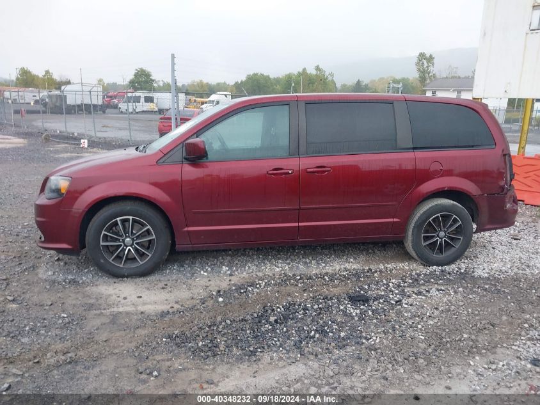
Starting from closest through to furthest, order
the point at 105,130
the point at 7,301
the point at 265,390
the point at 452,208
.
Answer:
the point at 265,390 → the point at 7,301 → the point at 452,208 → the point at 105,130

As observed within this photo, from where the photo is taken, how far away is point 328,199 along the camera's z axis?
15.1 ft

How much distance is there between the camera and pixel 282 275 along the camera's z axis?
4.62m

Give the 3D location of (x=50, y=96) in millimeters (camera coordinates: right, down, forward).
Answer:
(-19821, -9520, 39201)

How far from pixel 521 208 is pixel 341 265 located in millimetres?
4469

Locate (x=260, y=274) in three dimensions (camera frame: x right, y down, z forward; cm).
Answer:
(-11, 77, 464)

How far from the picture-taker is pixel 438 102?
4.92 meters

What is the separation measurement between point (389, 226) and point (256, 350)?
7.54ft

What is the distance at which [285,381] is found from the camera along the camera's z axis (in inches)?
116

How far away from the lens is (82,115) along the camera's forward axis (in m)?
37.5

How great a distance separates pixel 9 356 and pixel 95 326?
2.09ft

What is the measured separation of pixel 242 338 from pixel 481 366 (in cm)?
177

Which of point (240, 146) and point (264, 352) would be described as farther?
point (240, 146)

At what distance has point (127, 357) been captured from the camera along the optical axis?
3.18m

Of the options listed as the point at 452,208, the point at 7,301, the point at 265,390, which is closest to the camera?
the point at 265,390

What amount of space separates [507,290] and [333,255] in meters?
1.85

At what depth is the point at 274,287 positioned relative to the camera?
4.33 m

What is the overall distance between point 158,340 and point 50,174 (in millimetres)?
2264

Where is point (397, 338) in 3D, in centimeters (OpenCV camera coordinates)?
(102, 108, 346)

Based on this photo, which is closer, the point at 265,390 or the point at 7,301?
the point at 265,390

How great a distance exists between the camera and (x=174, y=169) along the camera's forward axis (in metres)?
4.39

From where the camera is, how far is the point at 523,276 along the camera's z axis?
470cm

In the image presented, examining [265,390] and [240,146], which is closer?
[265,390]
